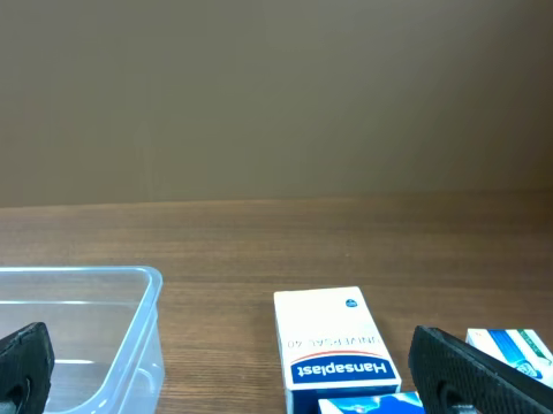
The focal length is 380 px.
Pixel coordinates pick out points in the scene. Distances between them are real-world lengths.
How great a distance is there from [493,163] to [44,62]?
71.3cm

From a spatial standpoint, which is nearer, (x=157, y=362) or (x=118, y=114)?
(x=157, y=362)

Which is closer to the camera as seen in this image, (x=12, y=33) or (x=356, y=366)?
(x=356, y=366)

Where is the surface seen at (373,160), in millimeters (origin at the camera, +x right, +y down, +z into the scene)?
(154, -75, 617)

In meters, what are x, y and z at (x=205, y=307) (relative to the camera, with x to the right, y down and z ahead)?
(-0.075, 0.106, 0.390)

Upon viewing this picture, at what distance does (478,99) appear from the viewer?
57.9 cm

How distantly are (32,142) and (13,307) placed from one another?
0.388 meters

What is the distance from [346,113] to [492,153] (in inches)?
9.60

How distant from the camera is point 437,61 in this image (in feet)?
1.809

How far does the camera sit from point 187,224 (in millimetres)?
558

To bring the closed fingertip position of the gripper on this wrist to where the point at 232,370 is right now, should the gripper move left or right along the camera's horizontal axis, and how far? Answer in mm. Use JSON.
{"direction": "left", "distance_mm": 29}

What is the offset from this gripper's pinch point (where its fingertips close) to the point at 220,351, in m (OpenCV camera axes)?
(-0.042, 0.097, 0.242)

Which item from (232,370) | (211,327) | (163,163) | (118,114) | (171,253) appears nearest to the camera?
(232,370)

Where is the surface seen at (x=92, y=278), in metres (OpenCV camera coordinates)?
(-0.144, 0.056, 0.280)

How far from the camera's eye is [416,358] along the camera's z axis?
98mm

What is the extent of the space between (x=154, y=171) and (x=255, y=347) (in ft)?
1.232

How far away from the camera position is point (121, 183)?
61.7 cm

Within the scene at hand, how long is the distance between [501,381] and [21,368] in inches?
3.73

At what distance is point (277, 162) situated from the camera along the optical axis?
611 mm

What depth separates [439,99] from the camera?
0.576m

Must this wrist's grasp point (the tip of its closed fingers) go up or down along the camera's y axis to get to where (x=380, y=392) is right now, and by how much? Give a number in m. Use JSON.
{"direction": "down", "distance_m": 0.095}

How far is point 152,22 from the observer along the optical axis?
507 mm

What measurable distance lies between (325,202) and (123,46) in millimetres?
387

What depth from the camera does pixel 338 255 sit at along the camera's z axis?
0.479 m

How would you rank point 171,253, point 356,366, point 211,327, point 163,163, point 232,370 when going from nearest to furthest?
point 356,366 → point 232,370 → point 211,327 → point 171,253 → point 163,163

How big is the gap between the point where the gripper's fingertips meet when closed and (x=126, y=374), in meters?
0.133

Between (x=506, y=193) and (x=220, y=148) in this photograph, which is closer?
(x=220, y=148)
